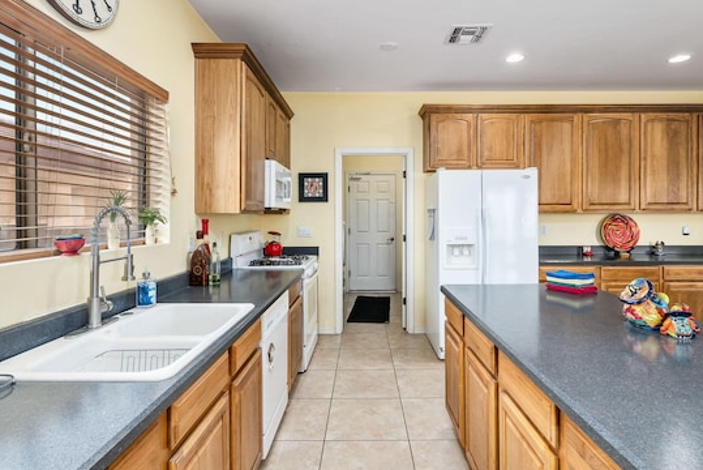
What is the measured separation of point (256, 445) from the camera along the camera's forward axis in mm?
1906

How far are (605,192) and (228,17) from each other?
12.1 ft

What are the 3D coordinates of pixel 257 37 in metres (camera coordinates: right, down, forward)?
(-0.70, -1.48, 2.91)

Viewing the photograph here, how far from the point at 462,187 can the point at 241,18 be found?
7.05ft

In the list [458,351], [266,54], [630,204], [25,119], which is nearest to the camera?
[25,119]

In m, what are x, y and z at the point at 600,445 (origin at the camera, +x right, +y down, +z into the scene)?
(0.49, 0.41, 0.75)

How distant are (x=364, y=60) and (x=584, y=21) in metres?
1.65

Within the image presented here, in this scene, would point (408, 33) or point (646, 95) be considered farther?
point (646, 95)

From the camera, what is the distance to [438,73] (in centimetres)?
355

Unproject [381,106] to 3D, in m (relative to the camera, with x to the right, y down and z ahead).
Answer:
(0.33, -1.38, 4.13)

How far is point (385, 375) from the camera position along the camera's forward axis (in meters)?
3.18

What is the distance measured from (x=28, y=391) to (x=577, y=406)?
130 centimetres

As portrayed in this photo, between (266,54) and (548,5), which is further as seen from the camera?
(266,54)

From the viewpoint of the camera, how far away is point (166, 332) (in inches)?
72.8

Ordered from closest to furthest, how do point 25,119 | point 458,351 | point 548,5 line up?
point 25,119 < point 458,351 < point 548,5

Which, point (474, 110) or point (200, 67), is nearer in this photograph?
point (200, 67)

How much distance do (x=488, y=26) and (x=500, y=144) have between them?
132 centimetres

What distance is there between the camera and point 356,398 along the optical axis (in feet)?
9.15

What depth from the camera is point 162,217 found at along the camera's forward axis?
80.0 inches

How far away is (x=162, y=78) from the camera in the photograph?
2133mm

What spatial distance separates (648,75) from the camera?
3527 mm

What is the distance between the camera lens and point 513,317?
5.17 ft

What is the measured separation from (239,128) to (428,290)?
2.45 m
